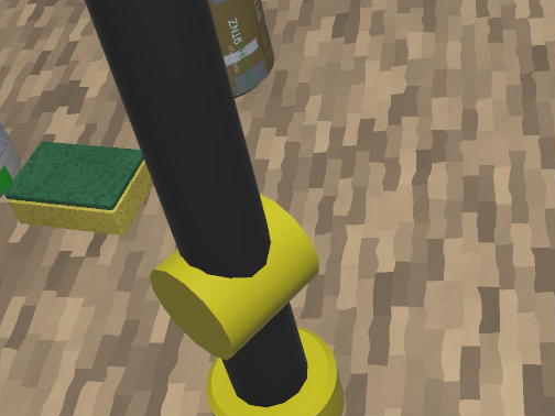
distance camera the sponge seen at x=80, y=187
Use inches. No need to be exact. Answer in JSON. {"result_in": 26}
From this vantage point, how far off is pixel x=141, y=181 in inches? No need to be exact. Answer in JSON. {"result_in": 26}
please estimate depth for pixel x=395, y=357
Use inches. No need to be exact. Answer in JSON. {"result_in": 21}
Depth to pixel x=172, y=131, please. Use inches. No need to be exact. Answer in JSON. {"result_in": 14}
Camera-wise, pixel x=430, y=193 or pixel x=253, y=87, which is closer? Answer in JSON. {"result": "pixel x=430, y=193"}
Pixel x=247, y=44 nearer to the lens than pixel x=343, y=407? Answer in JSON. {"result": false}
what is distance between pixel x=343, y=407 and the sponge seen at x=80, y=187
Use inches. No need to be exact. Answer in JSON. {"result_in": 10}
